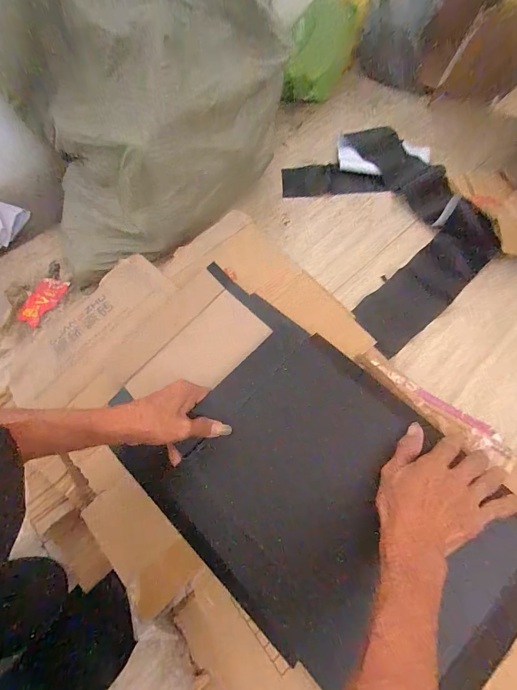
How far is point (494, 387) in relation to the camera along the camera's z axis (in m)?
0.608

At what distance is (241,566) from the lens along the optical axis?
0.397 meters

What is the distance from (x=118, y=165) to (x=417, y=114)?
2.653 ft

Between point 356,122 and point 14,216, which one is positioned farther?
point 356,122

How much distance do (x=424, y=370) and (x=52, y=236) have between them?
0.852 m

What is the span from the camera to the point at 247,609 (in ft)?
1.226

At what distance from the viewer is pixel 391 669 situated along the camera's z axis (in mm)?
245

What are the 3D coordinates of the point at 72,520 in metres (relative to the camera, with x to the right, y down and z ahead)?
(-0.261, 0.244, 0.465)

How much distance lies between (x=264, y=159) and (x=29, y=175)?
1.848 feet

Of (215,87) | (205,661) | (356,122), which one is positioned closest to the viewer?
(205,661)

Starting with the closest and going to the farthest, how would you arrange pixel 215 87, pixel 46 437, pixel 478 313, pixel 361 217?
pixel 46 437 < pixel 215 87 < pixel 478 313 < pixel 361 217

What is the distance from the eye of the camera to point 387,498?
35.7 cm

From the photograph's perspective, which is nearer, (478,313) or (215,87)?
(215,87)

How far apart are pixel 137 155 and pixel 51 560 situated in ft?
2.183

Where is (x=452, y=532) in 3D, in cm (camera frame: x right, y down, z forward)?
(18.3, 17.7, 33.7)

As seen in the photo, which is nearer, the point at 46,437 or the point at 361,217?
the point at 46,437

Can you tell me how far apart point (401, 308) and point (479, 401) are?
20.5cm

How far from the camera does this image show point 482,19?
0.813 m

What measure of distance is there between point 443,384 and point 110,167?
0.740 m

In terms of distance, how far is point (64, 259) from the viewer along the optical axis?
800 mm

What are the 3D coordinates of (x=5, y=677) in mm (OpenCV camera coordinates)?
(-305, 397, 397)

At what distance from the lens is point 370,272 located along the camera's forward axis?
70.7cm

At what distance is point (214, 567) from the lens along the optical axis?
398 millimetres
